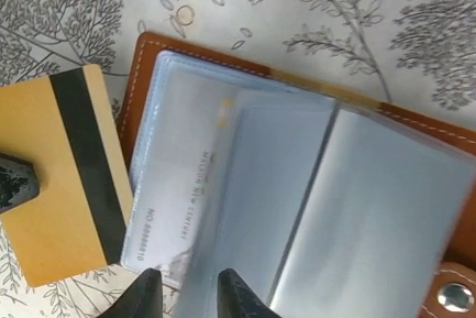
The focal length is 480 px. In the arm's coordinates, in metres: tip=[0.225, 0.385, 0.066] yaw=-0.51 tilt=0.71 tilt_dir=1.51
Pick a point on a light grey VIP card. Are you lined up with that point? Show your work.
Light grey VIP card: at (198, 86)
Where the gripper would land if lowered straight down: (239, 231)
Error right in the image ≈ -0.014 m
Error up in the image ≈ 0.060 m
Image right, in the arm's axes = (cos(yaw), sin(yaw)) = (cos(-0.51), sin(-0.51)) = (0.873, -0.488)
Image up, in the arm's axes = (-sin(yaw), cos(yaw)) = (0.488, 0.873)
Move = error right × image right + error up × image up = -0.014 × (0.873, -0.488) + 0.060 × (0.488, 0.873) = (0.017, 0.059) m
Target = tip + move = (0.225, 0.385) + (0.017, 0.059) = (0.242, 0.444) m
Distance to move = √(0.017² + 0.059²) = 0.061 m
Lined up (within 0.02 m)? 0.061 ≥ 0.02, so no
